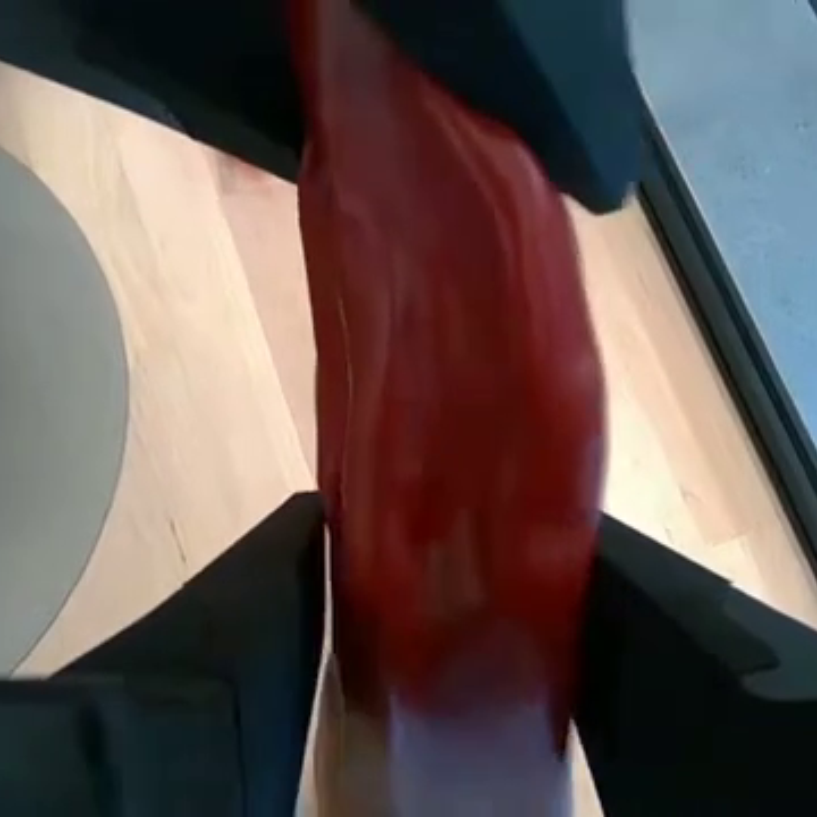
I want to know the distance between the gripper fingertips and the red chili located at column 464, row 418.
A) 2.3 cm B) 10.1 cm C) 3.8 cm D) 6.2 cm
C
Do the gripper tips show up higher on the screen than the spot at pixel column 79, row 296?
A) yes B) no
B
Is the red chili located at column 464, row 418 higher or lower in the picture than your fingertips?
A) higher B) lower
A
